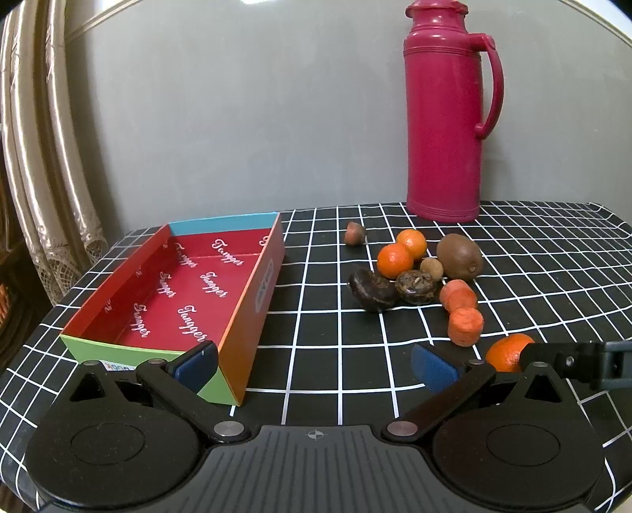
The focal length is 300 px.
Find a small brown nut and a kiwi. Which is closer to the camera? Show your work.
Small brown nut: pixel (354, 234), depth ≈ 37.3 cm
Kiwi: pixel (459, 257), depth ≈ 27.8 cm
Compare the depths: 27.8 < 37.3
Closer to the camera: kiwi
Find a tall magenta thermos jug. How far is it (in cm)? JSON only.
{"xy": [446, 115], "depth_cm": 35.2}
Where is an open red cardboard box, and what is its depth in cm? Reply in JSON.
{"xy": [182, 292], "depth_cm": 32.6}
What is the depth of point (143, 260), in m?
0.318
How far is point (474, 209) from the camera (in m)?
0.428
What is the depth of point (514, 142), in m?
0.458
